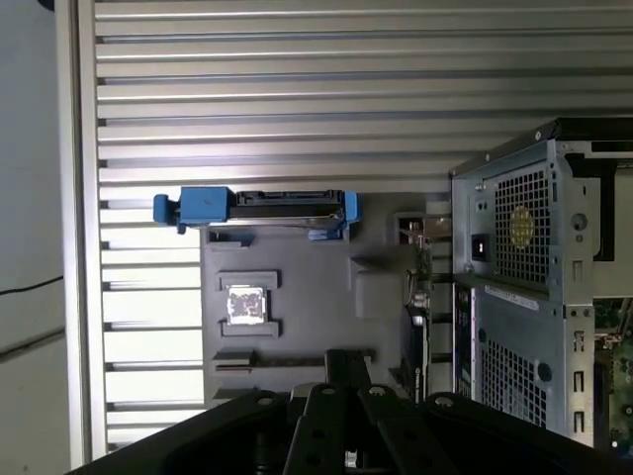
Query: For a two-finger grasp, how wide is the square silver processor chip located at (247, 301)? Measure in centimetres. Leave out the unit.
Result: 3.5
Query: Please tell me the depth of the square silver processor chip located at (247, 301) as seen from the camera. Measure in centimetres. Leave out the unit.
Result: 35.7
